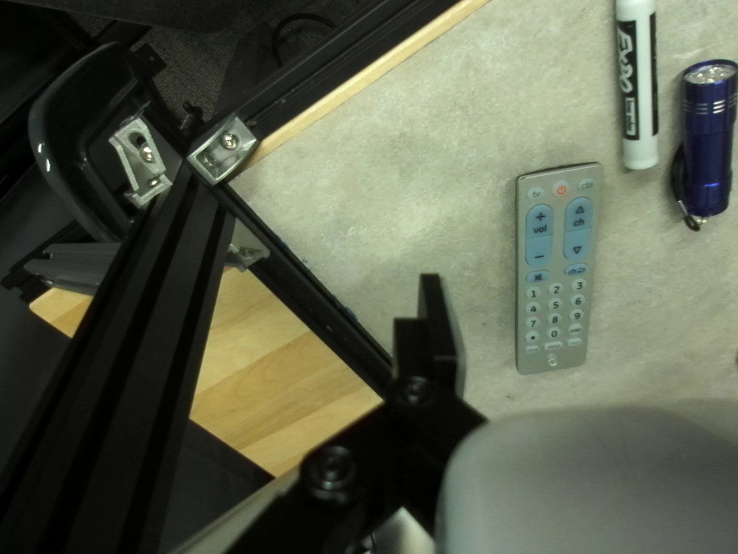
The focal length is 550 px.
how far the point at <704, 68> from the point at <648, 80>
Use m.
Just about 0.035 m.
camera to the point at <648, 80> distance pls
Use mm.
Looks like 275 mm.
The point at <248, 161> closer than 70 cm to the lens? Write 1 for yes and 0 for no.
1
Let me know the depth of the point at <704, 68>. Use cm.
About 28.2 cm from the camera.
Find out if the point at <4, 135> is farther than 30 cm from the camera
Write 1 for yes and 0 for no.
1
